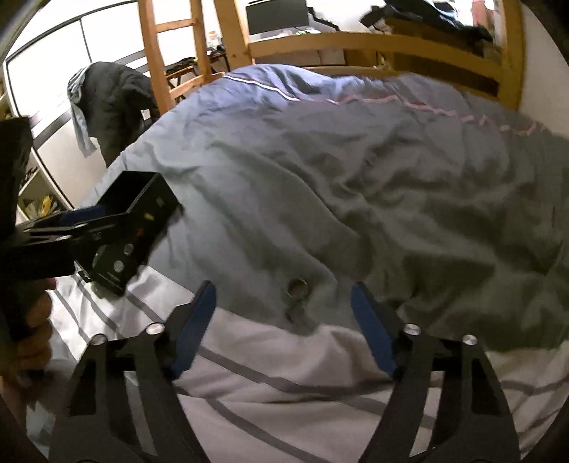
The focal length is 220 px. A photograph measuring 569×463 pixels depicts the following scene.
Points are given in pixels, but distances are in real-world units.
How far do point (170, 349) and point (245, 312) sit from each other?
133 millimetres

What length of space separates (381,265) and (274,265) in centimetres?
10.7

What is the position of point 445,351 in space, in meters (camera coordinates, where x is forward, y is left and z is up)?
(0.055, -0.058, -0.044)

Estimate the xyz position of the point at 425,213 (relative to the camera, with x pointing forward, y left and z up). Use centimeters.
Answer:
(20.7, -15.6, 1.9)

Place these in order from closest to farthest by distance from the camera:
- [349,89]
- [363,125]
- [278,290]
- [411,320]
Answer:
1. [411,320]
2. [278,290]
3. [363,125]
4. [349,89]

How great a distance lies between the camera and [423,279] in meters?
0.164

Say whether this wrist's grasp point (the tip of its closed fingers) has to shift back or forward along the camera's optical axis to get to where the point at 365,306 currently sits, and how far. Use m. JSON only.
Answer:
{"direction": "back", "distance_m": 0.039}

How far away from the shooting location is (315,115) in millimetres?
391

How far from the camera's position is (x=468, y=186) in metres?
0.209

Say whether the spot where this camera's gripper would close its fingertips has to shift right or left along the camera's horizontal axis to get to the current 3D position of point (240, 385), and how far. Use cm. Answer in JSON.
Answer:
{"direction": "left", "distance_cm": 3.7}

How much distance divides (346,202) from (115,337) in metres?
0.321

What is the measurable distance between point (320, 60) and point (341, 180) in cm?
189.9

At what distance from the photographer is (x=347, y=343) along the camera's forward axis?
0.423ft

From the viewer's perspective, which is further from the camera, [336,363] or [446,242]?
[446,242]

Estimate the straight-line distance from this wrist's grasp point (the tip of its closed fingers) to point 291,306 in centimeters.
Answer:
7.2

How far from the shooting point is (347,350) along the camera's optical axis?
0.128 metres

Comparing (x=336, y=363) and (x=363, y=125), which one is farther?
(x=363, y=125)

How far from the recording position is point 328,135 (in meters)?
0.315

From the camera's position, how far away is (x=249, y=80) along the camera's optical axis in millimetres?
475

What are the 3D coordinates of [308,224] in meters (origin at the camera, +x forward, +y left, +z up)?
(0.234, -0.025, 0.005)

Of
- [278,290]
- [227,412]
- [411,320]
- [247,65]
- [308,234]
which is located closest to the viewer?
[227,412]

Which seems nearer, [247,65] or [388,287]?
[388,287]

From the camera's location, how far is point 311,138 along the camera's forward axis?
0.318 m

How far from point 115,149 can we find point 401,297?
5.258 ft

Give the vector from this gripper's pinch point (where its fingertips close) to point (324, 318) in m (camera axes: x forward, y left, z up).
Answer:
(0.052, -0.034, -0.042)

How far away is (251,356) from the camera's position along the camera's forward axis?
0.535ft

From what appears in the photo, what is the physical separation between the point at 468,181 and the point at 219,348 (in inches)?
13.82
